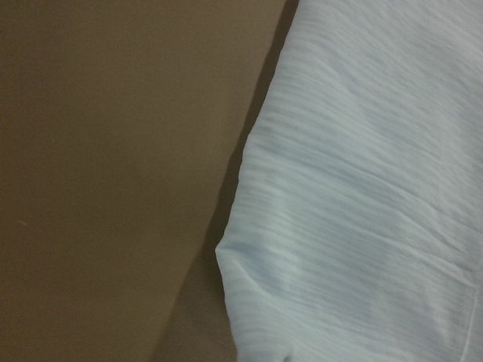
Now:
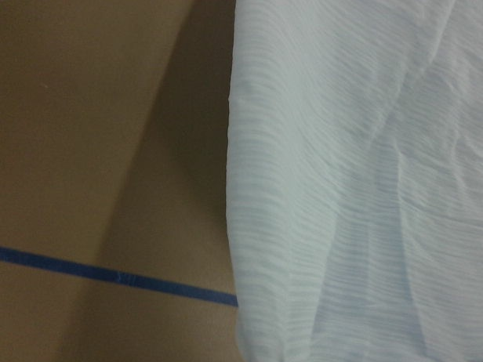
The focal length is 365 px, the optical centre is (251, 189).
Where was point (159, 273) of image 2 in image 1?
out of view
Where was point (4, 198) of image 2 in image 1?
out of view
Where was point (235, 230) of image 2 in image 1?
moved
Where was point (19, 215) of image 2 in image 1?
out of view
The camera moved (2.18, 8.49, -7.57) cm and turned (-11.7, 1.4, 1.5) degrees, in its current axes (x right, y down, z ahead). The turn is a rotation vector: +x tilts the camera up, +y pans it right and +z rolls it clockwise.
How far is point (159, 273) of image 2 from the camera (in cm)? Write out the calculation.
Match in image 1: out of view, so can't triangulate
Depth by eye: about 27.1 cm
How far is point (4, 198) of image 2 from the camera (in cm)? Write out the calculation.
Match in image 1: out of view, so can't triangulate
Depth by eye: about 24.6 cm
